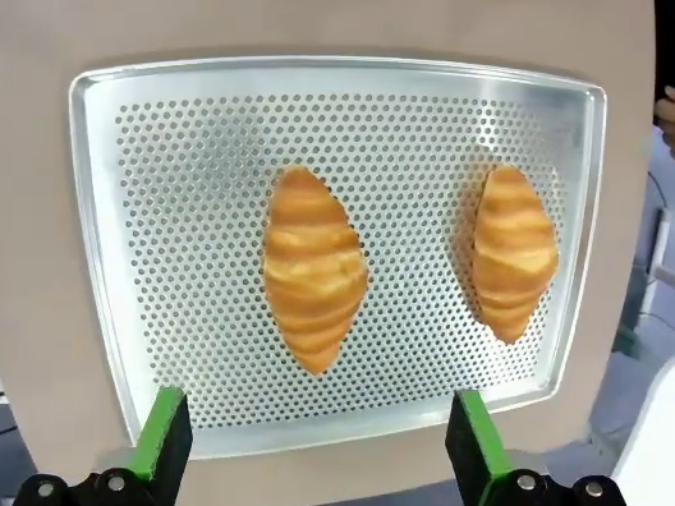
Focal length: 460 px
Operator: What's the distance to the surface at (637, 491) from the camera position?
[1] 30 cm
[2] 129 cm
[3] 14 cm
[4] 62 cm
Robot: 4
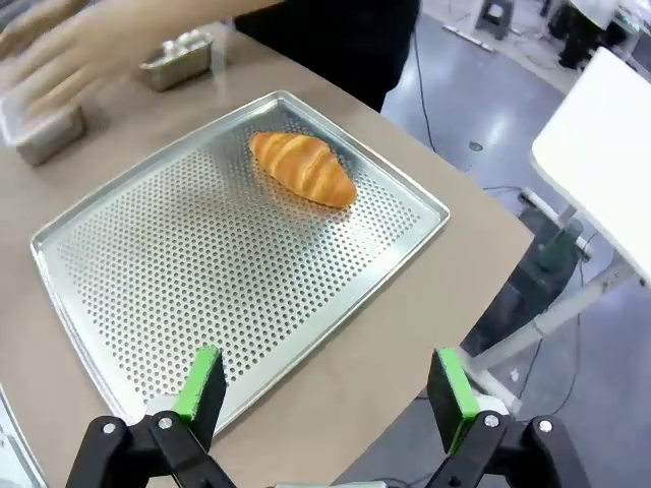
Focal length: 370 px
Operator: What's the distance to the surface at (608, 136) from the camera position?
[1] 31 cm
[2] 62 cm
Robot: 2
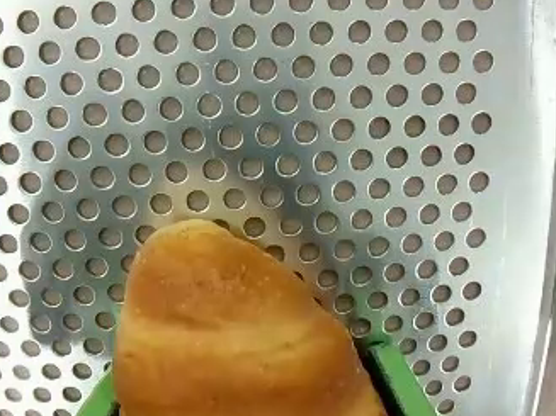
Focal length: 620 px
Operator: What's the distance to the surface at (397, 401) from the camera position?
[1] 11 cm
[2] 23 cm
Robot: 1
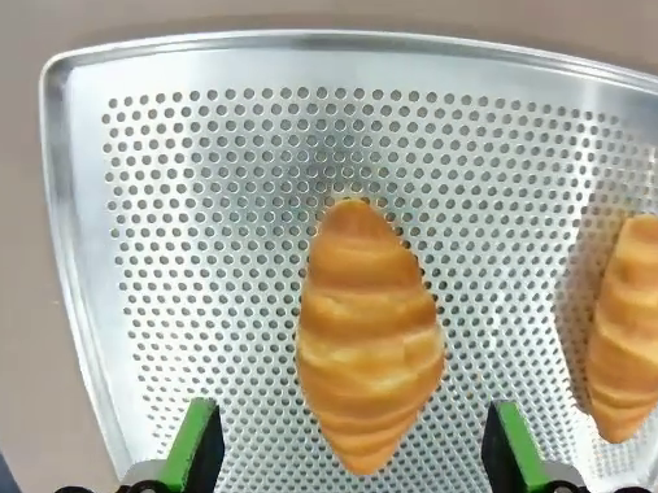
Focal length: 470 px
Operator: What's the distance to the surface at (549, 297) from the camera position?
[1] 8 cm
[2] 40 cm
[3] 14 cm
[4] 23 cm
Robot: 4
